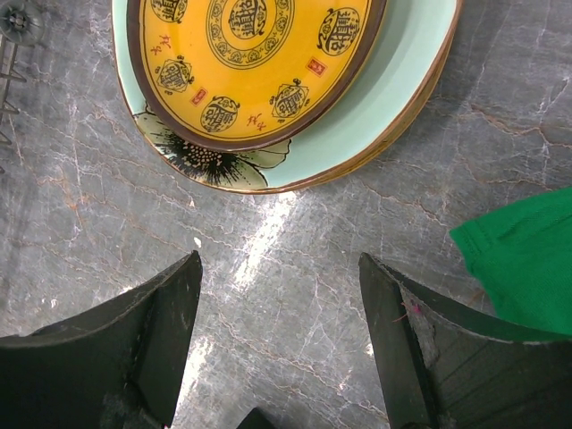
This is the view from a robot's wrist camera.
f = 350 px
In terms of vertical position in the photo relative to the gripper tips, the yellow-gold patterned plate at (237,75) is further up.
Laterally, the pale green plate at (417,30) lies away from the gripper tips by 6.0 cm right.
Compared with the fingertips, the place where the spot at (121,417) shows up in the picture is lower.
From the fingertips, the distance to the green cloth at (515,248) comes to 9.2 cm.
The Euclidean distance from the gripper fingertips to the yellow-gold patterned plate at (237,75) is 11.1 cm.
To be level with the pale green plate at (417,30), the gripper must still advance 7.5 cm.
